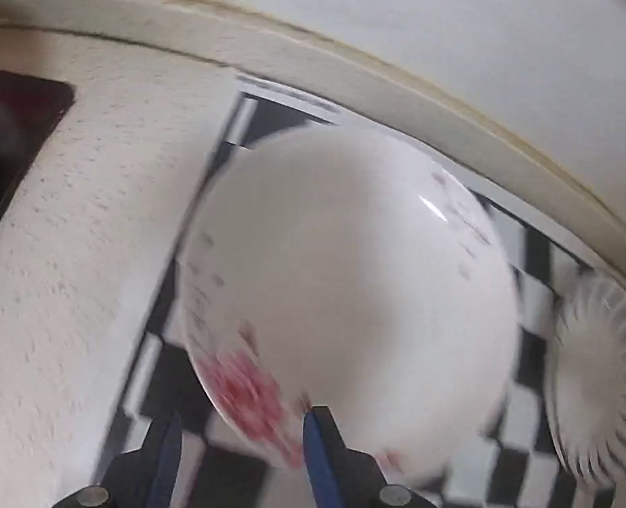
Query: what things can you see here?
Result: a floral plate, a ridged dish, a checked mat, a dark object and gripper fingers
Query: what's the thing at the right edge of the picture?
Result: a pale dish with a ridged rim
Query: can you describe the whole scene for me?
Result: a white dish with pink flowers sits on a black and white checked mat, on a pale speckled surface. a ridged dish is partly in view beside it, and a dark object pokes in on the other side. two dark gripper fingers reach in from the bottom.
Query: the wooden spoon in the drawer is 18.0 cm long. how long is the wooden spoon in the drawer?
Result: 18.0 cm
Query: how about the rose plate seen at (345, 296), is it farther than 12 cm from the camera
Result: Yes
